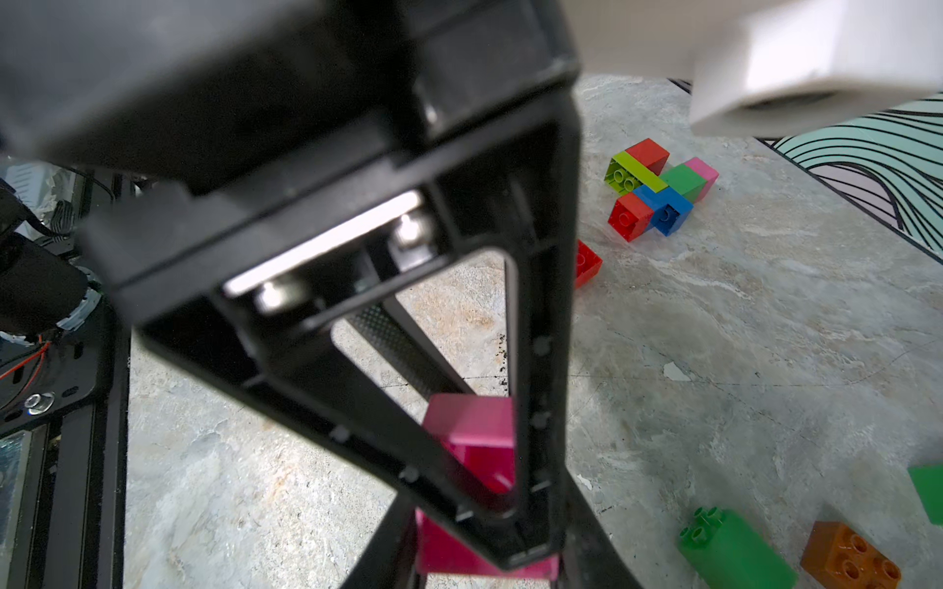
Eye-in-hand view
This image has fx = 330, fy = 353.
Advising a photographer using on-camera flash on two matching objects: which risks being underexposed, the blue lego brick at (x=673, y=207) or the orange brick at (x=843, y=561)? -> the blue lego brick
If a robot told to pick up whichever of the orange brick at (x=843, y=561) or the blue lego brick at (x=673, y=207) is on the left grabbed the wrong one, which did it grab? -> the orange brick
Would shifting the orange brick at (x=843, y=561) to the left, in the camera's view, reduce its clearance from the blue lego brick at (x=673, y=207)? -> yes
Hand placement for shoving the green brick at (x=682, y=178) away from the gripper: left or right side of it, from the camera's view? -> left
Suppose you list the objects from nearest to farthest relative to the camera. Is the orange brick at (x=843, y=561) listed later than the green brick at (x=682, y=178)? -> no
